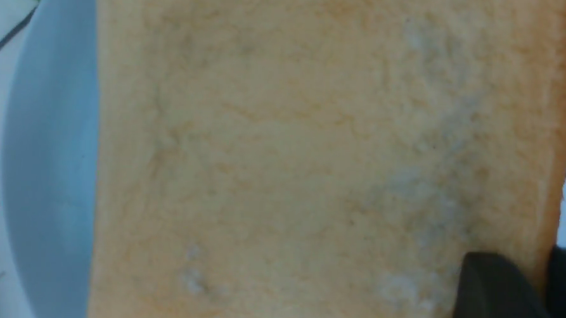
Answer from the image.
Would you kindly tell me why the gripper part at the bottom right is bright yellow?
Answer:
Actually, the gripper part at the bottom right is dark, close to black, rather than bright yellow.
Give the depth of the top slice at (301, 138) relative to the camera. Answer in inches. Reply in plain English.
Answer:
I'd say 4.5 inches.
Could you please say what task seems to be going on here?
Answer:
The gripper seems to be reaching toward or handling a flat, tan, slice-like item over a pale blue, round-edged surface.
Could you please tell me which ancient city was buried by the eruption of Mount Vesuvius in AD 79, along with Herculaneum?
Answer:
The Roman city of Pompeii was buried by that eruption.
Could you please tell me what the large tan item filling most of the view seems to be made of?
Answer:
Possibly bread or toast
